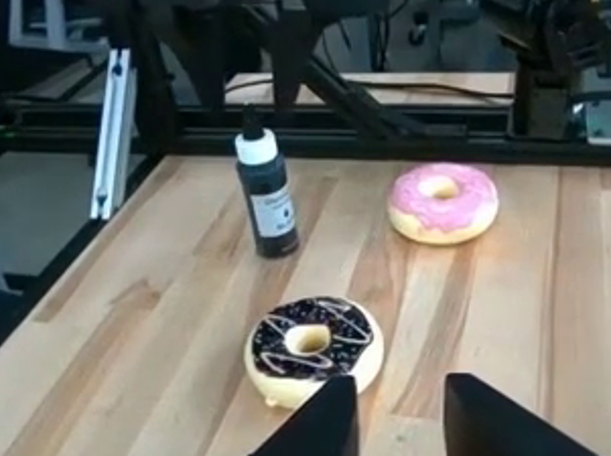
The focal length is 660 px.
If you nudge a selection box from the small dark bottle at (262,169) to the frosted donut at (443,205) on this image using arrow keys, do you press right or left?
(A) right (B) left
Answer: (A)
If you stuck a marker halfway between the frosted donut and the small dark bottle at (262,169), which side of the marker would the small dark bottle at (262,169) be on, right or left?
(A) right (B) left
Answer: (B)
